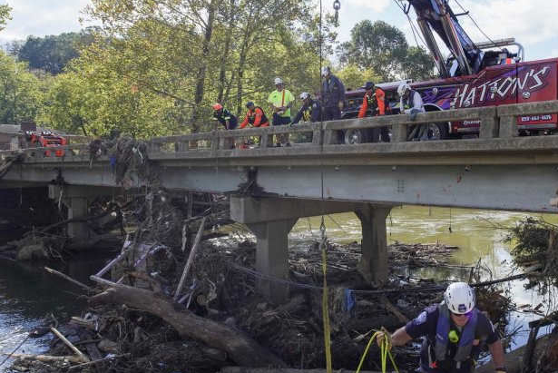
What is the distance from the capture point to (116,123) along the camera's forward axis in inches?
1020

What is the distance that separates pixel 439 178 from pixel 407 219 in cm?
1869

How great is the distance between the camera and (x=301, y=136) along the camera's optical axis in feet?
63.3

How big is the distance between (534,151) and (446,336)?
337 cm

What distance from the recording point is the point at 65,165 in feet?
77.6

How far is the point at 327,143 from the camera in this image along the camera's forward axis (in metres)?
9.89

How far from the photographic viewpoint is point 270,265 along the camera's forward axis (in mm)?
12603

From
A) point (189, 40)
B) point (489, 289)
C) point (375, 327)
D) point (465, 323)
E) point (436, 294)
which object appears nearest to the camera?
point (465, 323)

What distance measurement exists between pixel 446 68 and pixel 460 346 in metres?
8.57

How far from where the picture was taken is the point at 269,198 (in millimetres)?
12440

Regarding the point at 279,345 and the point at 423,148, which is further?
the point at 279,345

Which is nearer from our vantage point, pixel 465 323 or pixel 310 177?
pixel 465 323

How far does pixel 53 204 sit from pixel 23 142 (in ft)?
12.1

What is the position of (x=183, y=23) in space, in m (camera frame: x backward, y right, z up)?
(-23.43, -3.85, 6.91)

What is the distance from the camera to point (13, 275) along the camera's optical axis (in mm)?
20758

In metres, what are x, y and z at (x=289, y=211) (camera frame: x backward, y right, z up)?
(-12.75, 0.32, -0.57)

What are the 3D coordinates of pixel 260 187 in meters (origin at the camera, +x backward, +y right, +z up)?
(-12.37, -0.35, -0.01)

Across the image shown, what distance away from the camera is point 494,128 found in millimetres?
7019

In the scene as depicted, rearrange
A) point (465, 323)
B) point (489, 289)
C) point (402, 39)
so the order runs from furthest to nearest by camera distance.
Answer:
point (402, 39) > point (489, 289) > point (465, 323)

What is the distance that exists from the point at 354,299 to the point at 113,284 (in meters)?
4.55

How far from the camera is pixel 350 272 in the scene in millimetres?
14354

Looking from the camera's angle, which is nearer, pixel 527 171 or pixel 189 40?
pixel 527 171

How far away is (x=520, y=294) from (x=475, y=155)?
786 centimetres
